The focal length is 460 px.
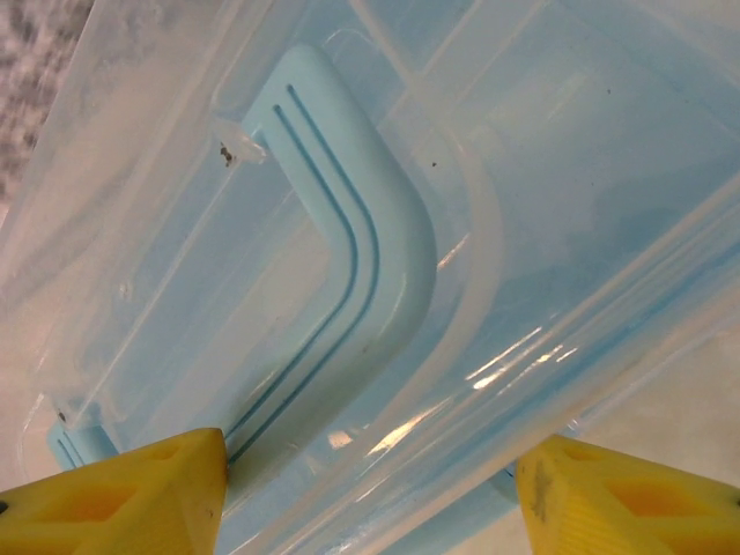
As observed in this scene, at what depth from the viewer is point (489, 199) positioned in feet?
0.636

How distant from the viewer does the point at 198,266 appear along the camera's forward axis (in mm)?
278

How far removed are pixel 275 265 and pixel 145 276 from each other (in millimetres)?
114

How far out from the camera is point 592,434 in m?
0.170

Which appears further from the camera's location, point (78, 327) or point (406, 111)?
point (78, 327)

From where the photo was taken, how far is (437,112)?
19.9cm

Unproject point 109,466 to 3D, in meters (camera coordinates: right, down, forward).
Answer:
(-0.043, 0.030, 0.074)

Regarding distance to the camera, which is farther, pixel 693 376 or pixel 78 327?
pixel 78 327

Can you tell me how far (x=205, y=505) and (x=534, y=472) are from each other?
61 millimetres

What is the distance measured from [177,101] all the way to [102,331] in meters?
0.174

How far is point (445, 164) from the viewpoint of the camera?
20.0cm

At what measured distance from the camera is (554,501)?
0.251ft

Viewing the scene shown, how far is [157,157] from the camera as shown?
0.280 m

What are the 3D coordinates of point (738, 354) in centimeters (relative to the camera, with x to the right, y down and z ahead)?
(12.0, 2.3, 14.7)

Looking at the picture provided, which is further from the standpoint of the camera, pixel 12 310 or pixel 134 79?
pixel 12 310

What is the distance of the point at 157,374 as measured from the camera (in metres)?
0.303
